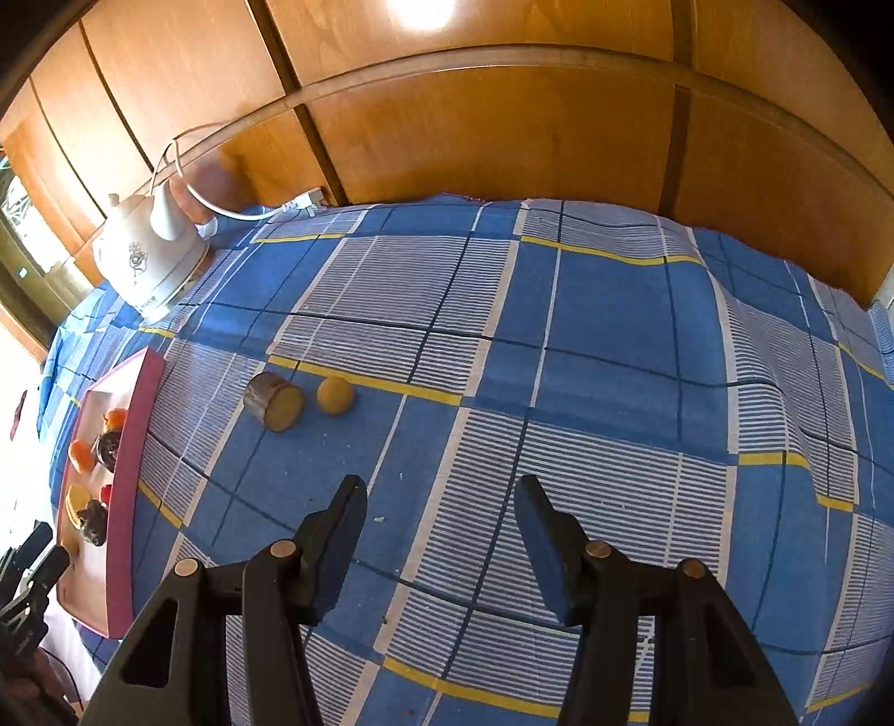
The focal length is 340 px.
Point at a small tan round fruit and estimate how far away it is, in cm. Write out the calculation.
Position in the image: (333, 394)
Edge pixels: (335, 376), (335, 415)
Size in the image = 415 − 376 = 39 px
Real size ≈ 2.4 cm
Distance from the camera = focal length × real size / size in the image = 340 × 2.4 / 39 = 20.9 cm
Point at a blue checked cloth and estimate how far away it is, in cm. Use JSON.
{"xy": [690, 394], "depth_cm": 17.4}
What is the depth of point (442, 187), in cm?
33.6
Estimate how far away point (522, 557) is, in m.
0.155
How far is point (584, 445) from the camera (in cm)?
17.7
